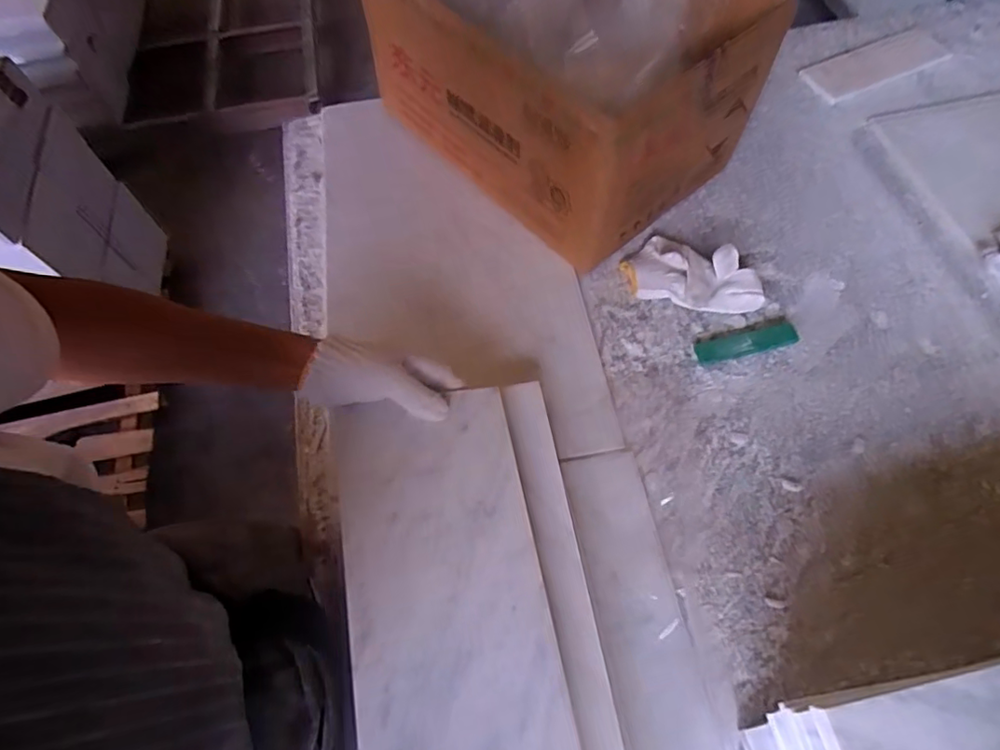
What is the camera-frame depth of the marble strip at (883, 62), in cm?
84.6
